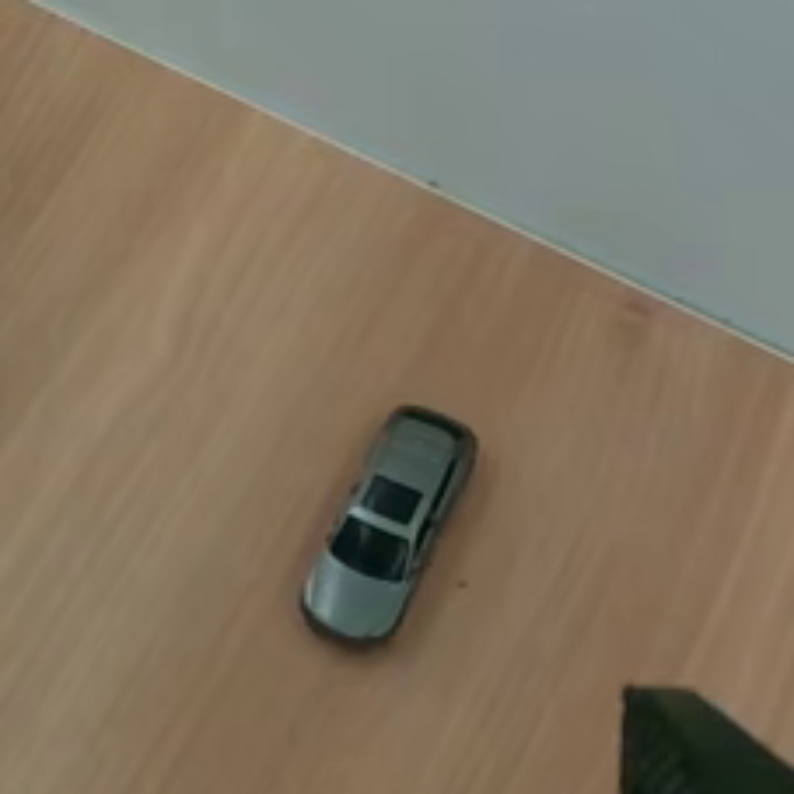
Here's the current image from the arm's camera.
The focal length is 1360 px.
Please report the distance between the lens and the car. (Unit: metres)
0.344

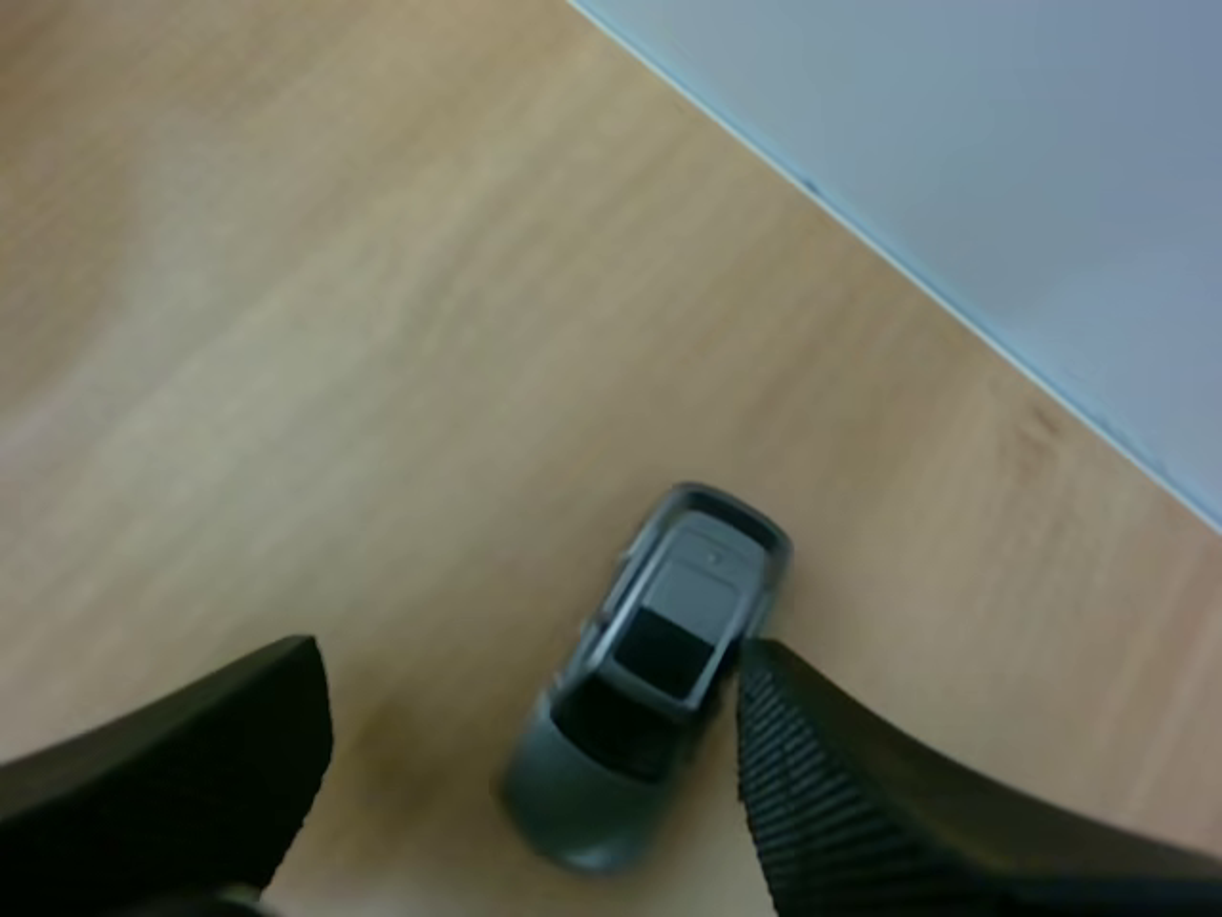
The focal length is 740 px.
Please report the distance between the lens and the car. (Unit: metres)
0.116

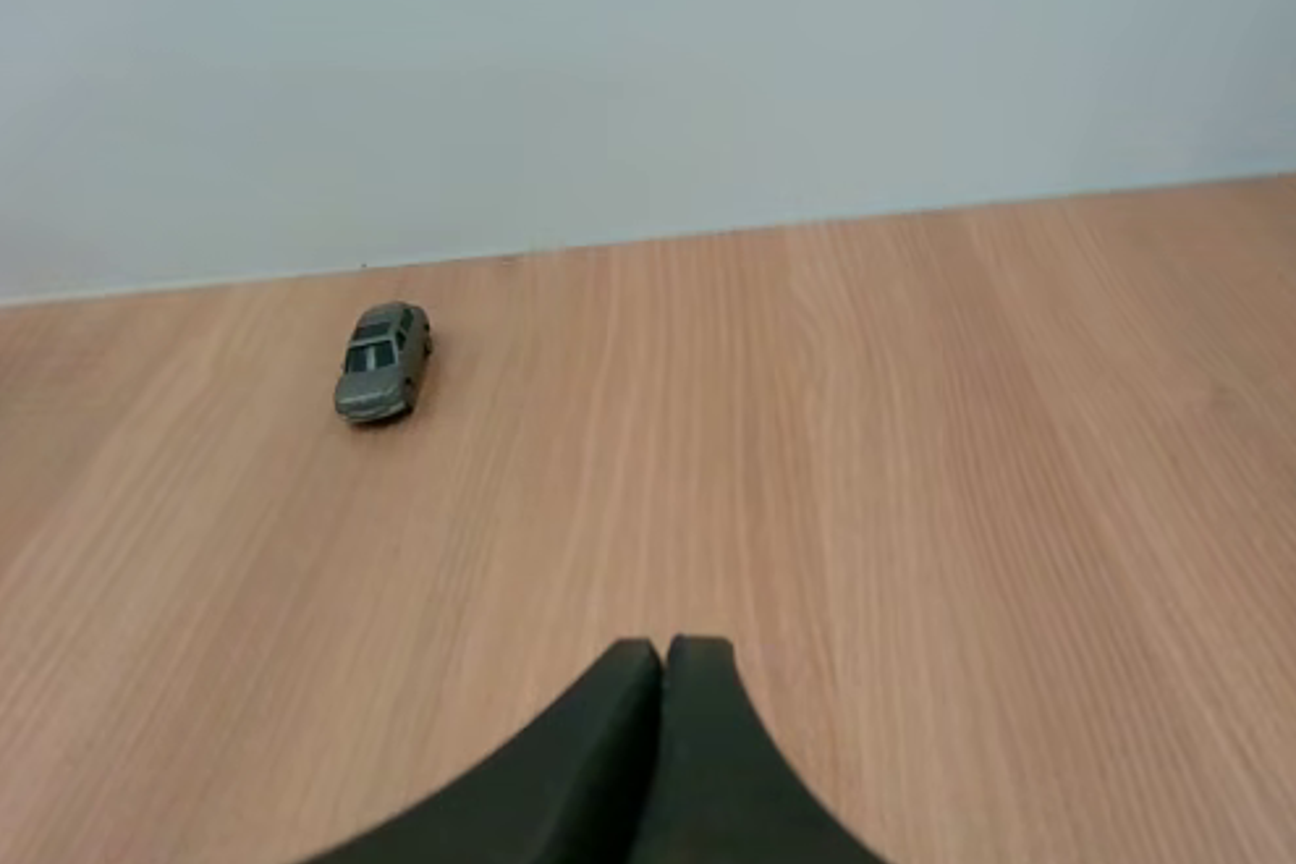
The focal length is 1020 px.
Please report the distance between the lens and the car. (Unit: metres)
0.385

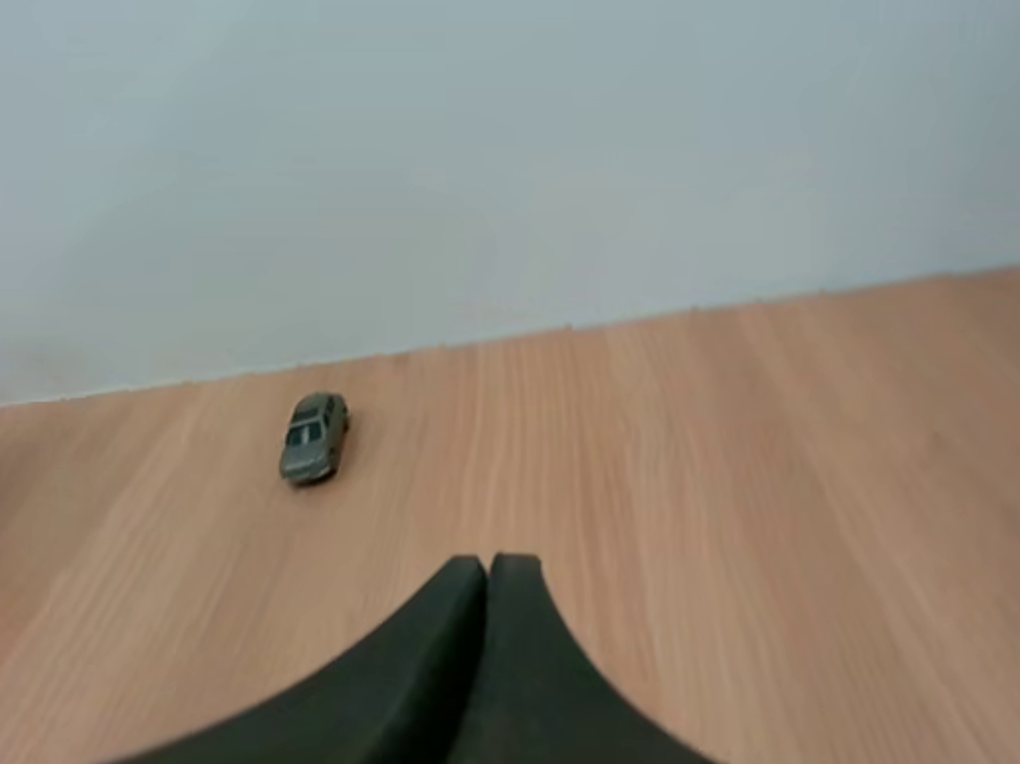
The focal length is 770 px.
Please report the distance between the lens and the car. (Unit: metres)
0.401

